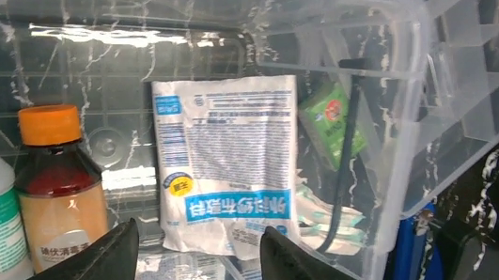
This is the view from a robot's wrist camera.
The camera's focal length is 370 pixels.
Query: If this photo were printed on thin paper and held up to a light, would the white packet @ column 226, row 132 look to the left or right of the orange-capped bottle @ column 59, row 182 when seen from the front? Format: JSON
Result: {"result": "right"}
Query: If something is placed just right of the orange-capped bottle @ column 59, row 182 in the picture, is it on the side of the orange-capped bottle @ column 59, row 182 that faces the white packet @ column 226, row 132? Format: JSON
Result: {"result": "yes"}
